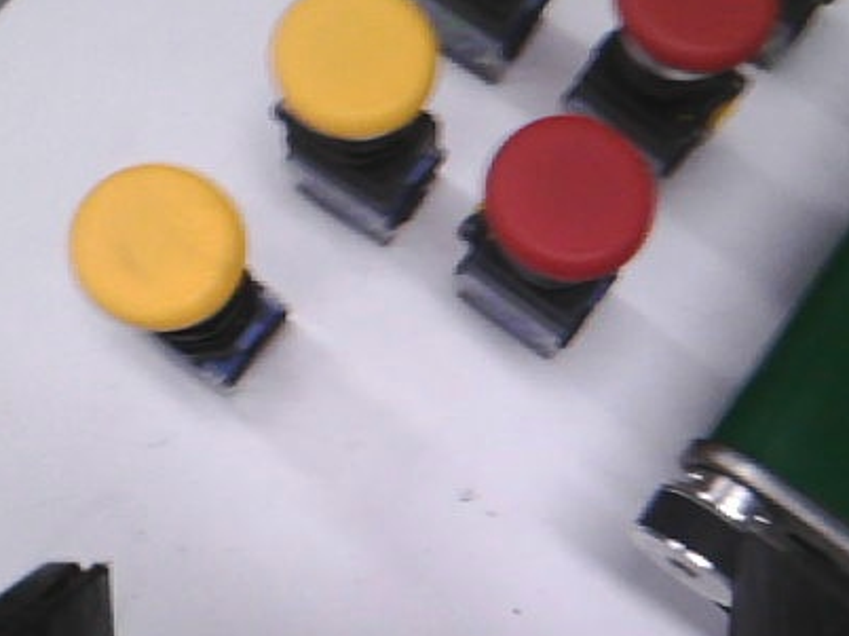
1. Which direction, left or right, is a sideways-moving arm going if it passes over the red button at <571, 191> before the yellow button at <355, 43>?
left
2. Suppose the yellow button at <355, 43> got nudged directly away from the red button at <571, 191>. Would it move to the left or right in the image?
left
